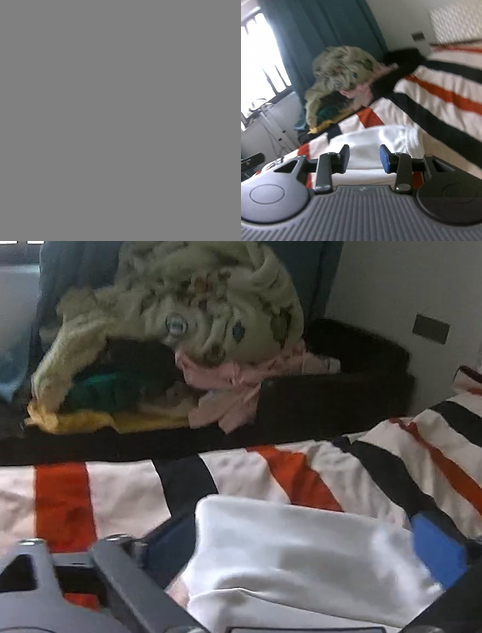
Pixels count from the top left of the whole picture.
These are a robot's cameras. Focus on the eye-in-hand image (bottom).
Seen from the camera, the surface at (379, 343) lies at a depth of 1.8 metres.
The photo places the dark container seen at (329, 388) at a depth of 1.4 metres.
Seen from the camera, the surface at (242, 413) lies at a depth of 1.4 metres.
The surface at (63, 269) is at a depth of 1.5 metres.
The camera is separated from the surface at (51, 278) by 1.4 metres.
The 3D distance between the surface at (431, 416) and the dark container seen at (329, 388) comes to 0.4 metres.
